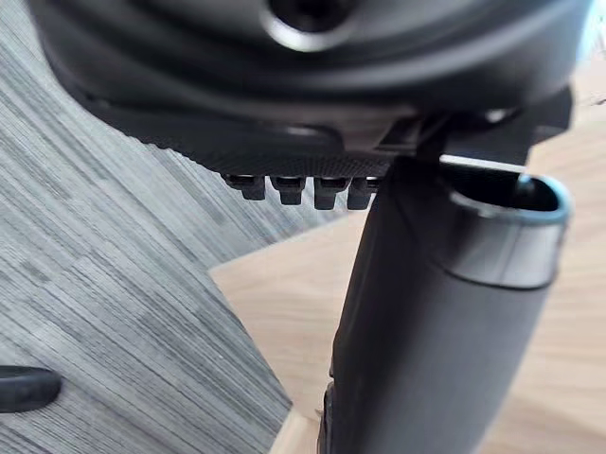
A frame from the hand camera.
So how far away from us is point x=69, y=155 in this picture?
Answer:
roughly 53.9 centimetres
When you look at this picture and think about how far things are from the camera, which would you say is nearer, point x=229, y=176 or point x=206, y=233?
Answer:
point x=229, y=176
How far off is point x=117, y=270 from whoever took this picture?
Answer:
roughly 55.6 centimetres
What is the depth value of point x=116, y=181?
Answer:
roughly 58.4 centimetres
